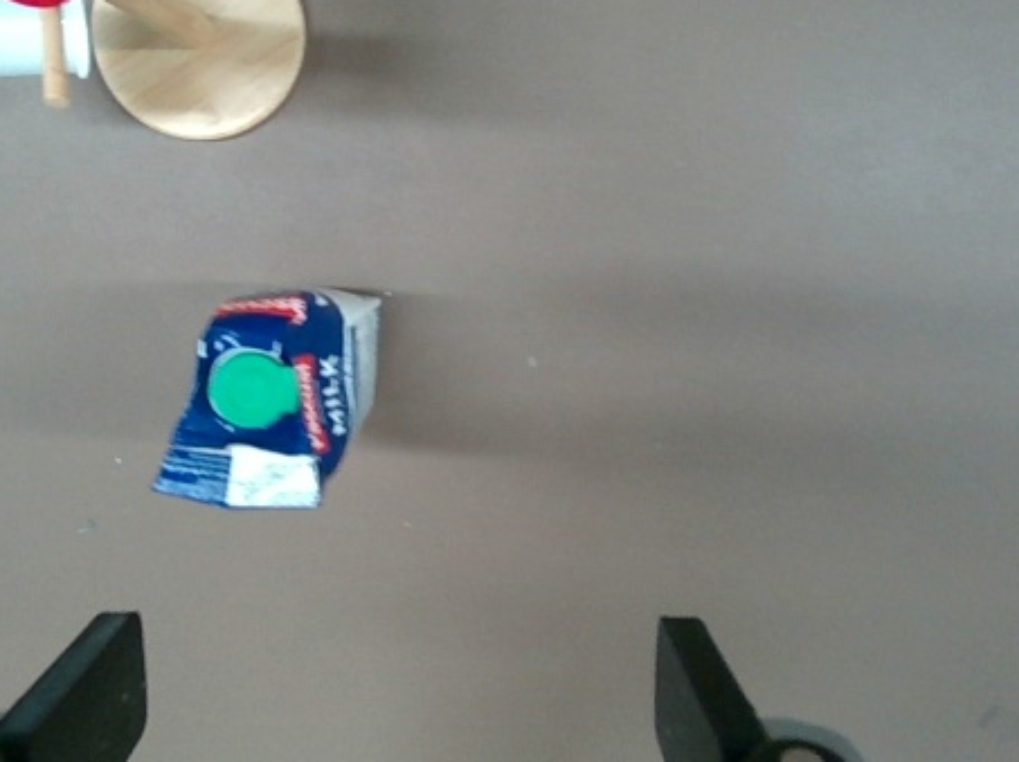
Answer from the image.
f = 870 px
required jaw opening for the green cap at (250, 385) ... 0.036 meters
